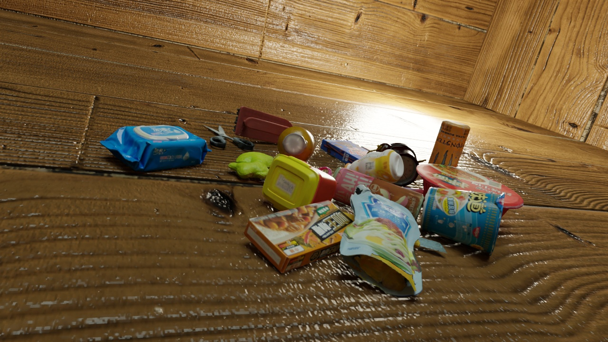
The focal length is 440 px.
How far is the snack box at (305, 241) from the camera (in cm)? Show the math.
Edges: (249, 240), (353, 214)
Real size across the line of sight: about 13.7 cm
Apparent size = sqrt((353 - 249)^2 + (240 - 214)^2) = 107 px
Depth = focal length * real size / apparent size = 440 * 13.7 / 107 = 56.3 cm
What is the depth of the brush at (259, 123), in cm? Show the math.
Edges: (237, 112), (292, 126)
Real size across the line of sight: about 12.4 cm
Apparent size = sqrt((292 - 237)^2 + (126 - 112)^2) = 57 px
Depth = focal length * real size / apparent size = 440 * 12.4 / 57 = 95.7 cm
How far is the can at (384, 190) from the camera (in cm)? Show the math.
Edges: (333, 175), (422, 204)
Real size across the line of sight: about 15.3 cm
Apparent size = sqrt((422 - 333)^2 + (204 - 175)^2) = 94 px
Depth = focal length * real size / apparent size = 440 * 15.3 / 94 = 71.6 cm
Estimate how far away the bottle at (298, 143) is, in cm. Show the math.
Edges: (278, 136), (314, 148)
Real size across the line of sight: about 6.9 cm
Apparent size = sqrt((314 - 278)^2 + (148 - 136)^2) = 38 px
Depth = focal length * real size / apparent size = 440 * 6.9 / 38 = 79.9 cm
